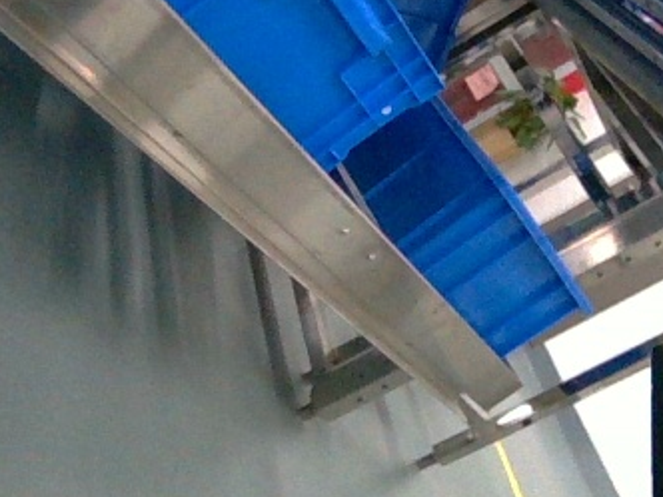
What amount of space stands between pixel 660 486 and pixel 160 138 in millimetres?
683

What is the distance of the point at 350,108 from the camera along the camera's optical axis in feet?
2.745

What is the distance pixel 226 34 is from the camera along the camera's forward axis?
74.3cm

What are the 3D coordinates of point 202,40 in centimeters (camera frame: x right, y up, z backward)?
(-11.7, 19.1, -73.7)

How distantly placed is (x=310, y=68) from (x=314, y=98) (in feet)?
0.132

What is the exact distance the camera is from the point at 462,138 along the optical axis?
104.7cm

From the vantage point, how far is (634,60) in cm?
125.8

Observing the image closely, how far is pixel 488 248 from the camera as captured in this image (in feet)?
3.447

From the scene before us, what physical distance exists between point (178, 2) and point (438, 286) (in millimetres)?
529

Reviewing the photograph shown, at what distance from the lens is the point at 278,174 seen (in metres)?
0.793

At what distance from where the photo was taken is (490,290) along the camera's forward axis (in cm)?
110.5

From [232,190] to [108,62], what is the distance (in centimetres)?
19.2

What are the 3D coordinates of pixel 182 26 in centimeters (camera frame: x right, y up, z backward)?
(-11.9, 17.9, -64.8)

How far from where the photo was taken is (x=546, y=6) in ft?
4.763

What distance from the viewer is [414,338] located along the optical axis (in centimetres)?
107.4

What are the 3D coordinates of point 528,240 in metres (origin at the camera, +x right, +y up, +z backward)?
(0.260, 0.011, -1.060)
